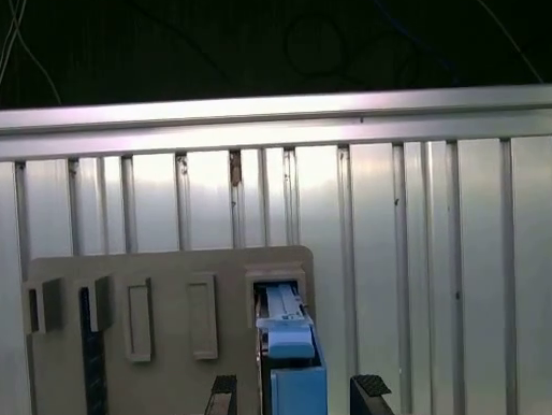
camera to the point at x=201, y=274 distance pls
Roughly is fine. Say it as you would aloud.
Two hundred ninety-seven millimetres.

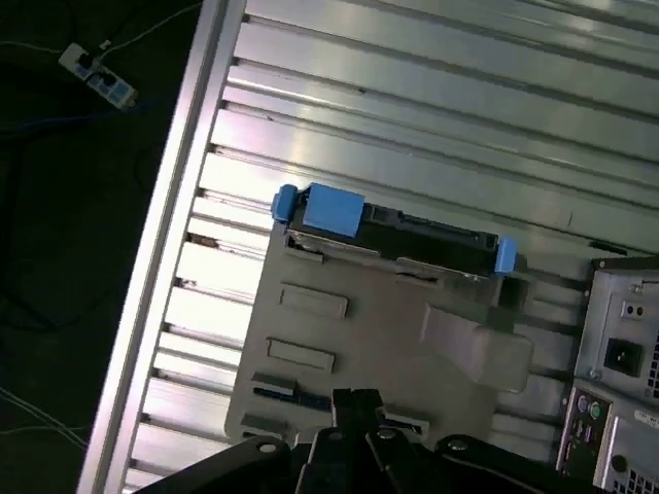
camera to the grey stand at x=360, y=341 distance pls
Roughly is fine. Say it as you would aloud.
Three hundred forty-two millimetres.

